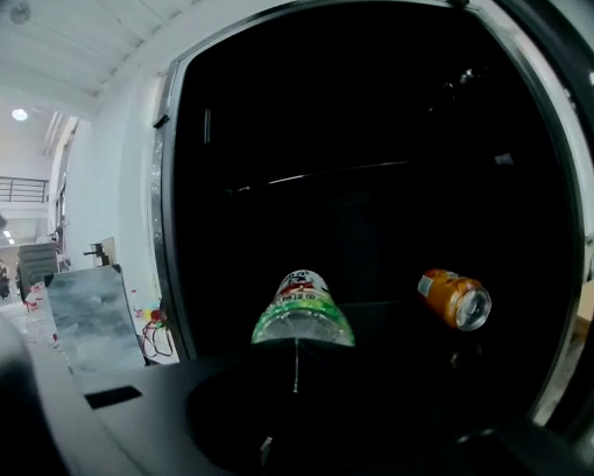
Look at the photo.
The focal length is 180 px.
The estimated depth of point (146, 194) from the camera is 114.8 centimetres.
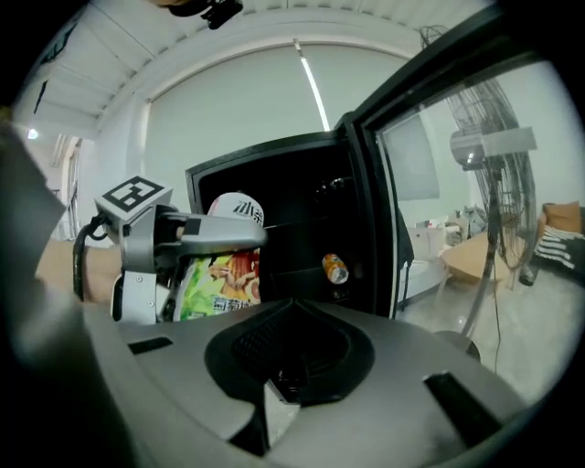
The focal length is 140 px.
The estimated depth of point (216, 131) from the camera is 90.8 centimetres.
